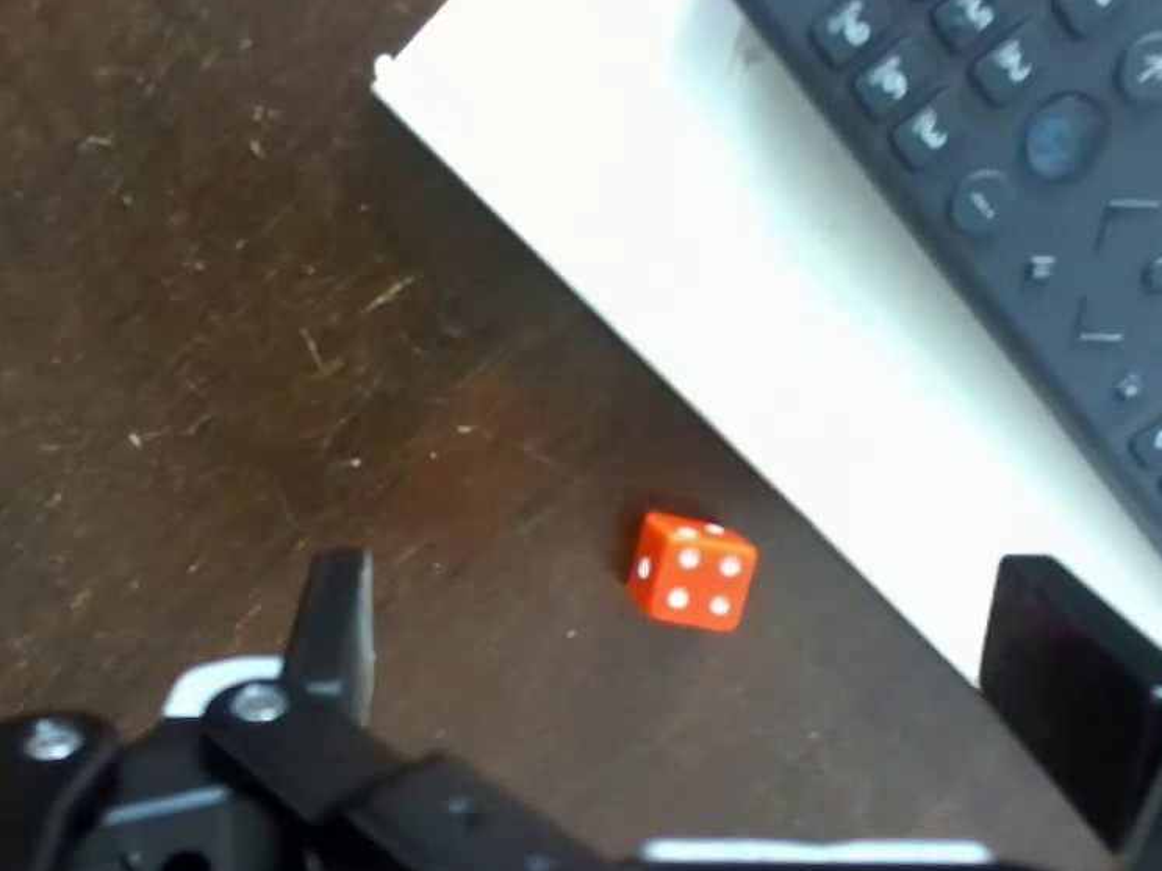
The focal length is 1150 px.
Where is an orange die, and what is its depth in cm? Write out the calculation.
Location: (693, 569)
Edges: (630, 561), (750, 586)
Apparent span = √((750 - 630)² + (586 - 561)²) = 123 px
Physical span ≈ 2.0 cm
Depth = focal length × physical span / apparent span = 1150 × 2.0 / 123 = 18.7 cm
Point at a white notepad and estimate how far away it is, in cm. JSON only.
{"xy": [621, 202], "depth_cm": 18.6}
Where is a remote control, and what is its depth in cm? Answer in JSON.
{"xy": [1106, 247], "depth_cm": 16.8}
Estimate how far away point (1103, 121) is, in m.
0.16
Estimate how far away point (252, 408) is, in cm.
18.8
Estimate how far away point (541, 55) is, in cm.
18.0
